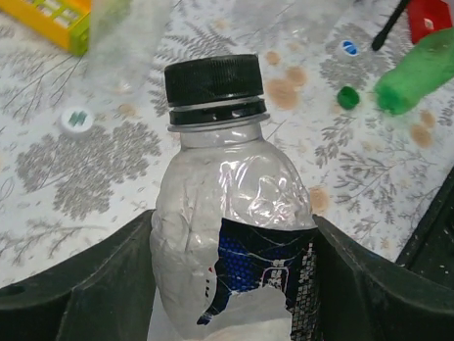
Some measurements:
> If a depth cutoff kept only the closer of the label at <259, 258> and the white cap at <76, 121>, would the label at <259, 258> be kept?
yes
> If you swept your eyes down from the top edge of the picture, which of the label at <259, 258> or the bottle at <437, 59> would you come to first?
the bottle
> If someone pokes the left side of the label at <259, 258> from the camera's perspective, does it slide farther or closer with respect to the white cap at <76, 121>?
farther
> Which side edge, right or left, could the white cap at <76, 121> reach only after the longer sideways trip?
right
> If every pixel's x is replaced by the image width minus x, which side of the label at <259, 258> does the bottle at <437, 59> land on, right or left?
left
> Would the white cap at <76, 121> need a longer hook than the label at <259, 258> to pull it in to the camera?
yes
